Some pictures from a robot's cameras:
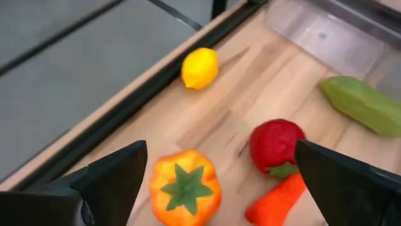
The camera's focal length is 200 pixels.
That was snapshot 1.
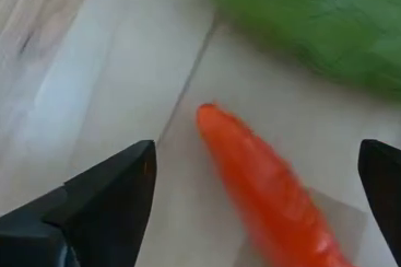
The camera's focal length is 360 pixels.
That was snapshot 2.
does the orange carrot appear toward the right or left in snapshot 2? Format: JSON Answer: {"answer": "right"}
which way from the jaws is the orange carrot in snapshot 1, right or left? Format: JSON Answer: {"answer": "right"}
